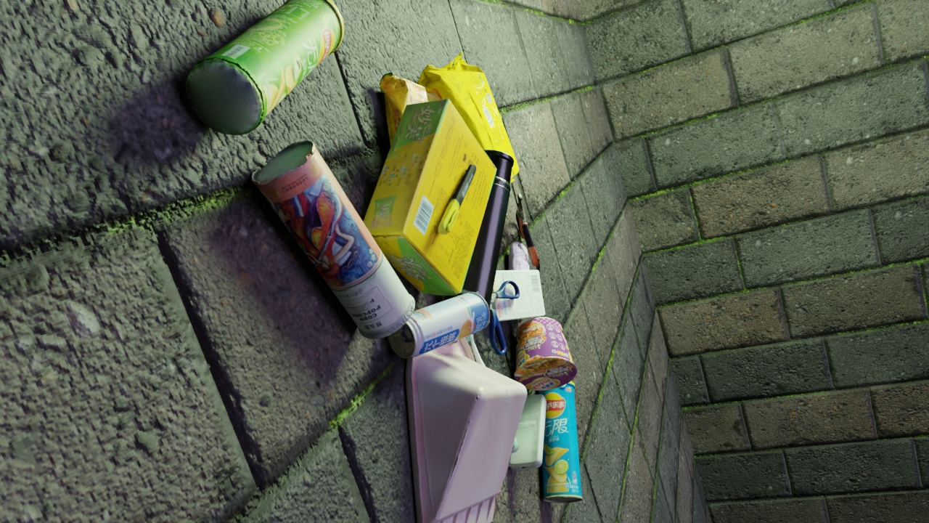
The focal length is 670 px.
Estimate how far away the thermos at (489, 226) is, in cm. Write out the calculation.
Edges: (502, 152), (478, 292)
Actual size across the line of sight ≈ 21.0 cm
Apparent size = √((502 − 478)² + (292 − 152)²) = 142 px
Depth = focal length × actual size / apparent size = 670 × 21.0 / 142 = 99.1 cm
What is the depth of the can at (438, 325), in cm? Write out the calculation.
Edges: (389, 342), (487, 304)
Actual size across the line of sight ≈ 13.3 cm
Apparent size = √((487 − 389)² + (342 − 304)²) = 105 px
Depth = focal length × actual size / apparent size = 670 × 13.3 / 105 = 84.9 cm
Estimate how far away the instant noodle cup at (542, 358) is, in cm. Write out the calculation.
Edges: (543, 316), (543, 390)
Actual size across the line of sight ≈ 13.2 cm
Apparent size = 390 − 316 = 74 px
Depth = focal length × actual size / apparent size = 670 × 13.2 / 74 = 119.5 cm
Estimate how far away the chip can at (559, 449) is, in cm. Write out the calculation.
Edges: (555, 388), (563, 502)
Actual size across the line of sight ≈ 20.9 cm
Apparent size = √((563 − 555)² + (502 − 388)²) = 114 px
Depth = focal length × actual size / apparent size = 670 × 20.9 / 114 = 122.8 cm
